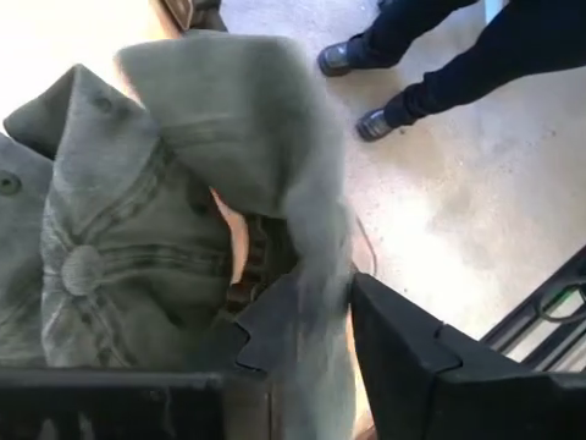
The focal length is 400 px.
What's the depth of the crumpled grey-blue denim hat at pixel [105, 245] in this frame? Reply in plain English. Answer: 5.5 inches, roughly.
What's the depth of the spot at [353, 105] in this frame? Reply in plain English. Answer: 51.0 inches, roughly.
What's the depth of the spot at [77, 202] in this frame? Reply in plain English. Answer: 5.3 inches, roughly.
What's the depth of the spot at [493, 237] in this frame? Reply in plain English. Answer: 57.9 inches, roughly.
What's the depth of the spot at [416, 191] in this frame? Reply in plain English. Answer: 53.8 inches, roughly.
What's the depth of the spot at [4, 110] in this frame? Reply in plain English. Answer: 12.0 inches, roughly.
How far into the scene is the spot at [506, 262], counting from the camera? Reply in plain English. Answer: It's 58.6 inches away.
Can you tell how far the spot at [189, 235] is from the camera? Reply in plain English. Answer: That's 6.2 inches.
